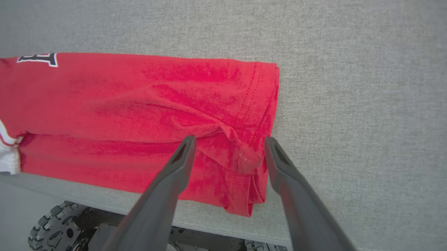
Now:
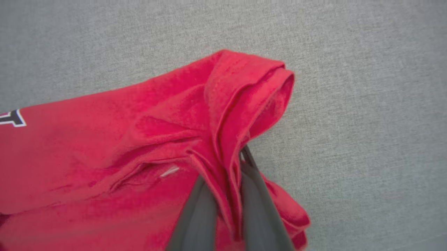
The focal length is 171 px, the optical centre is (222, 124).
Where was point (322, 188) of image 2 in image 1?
[403, 178]
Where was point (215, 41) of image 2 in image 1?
[329, 14]
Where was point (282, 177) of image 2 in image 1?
[367, 158]
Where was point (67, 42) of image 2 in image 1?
out of view
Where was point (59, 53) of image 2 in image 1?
[167, 0]
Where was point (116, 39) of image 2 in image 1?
out of view
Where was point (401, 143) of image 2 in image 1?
out of view
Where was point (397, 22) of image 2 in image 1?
out of view
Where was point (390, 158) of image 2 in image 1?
out of view
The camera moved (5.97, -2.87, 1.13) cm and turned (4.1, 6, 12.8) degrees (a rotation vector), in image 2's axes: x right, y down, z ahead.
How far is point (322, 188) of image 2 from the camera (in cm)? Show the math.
Match in image 1: (403, 178)
Lens distortion: too large to triangulate
Depth by eye ≈ 13.0 cm
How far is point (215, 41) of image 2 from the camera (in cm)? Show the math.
Match in image 1: (329, 14)
Lens distortion: small
With the camera's turn undone = (329, 14) rotated by (-4.1, -6, -12.8) degrees = (279, 18)
Parallax in x = 279 - 215 = 64 px
Pixels from centre = 279 - 222 = 57 px
Depth = (focal length · move right - pixels from centre · move ahead) / parallax = (171 · 5.97 - 57 · 1.13) / 64 = (1020.87 - 64.41) / 64 = 956.46 / 64 = 14.9 cm
